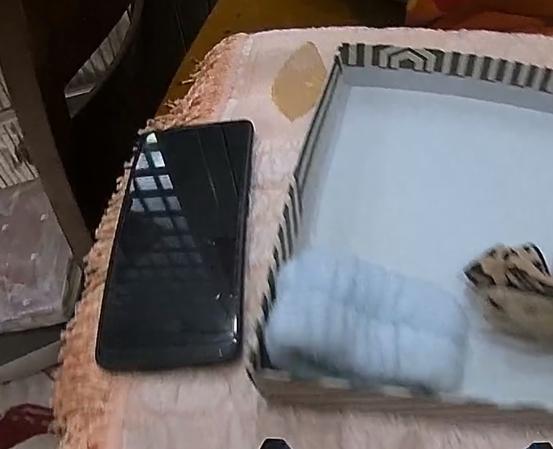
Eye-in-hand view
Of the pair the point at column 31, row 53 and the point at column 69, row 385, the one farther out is the point at column 31, row 53.
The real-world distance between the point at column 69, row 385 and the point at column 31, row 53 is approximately 8.4 inches.
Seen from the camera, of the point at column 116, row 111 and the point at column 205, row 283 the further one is the point at column 116, row 111.
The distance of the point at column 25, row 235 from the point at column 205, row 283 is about 21.7 inches.
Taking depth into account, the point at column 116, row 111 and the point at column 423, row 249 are 14.2 inches apart.
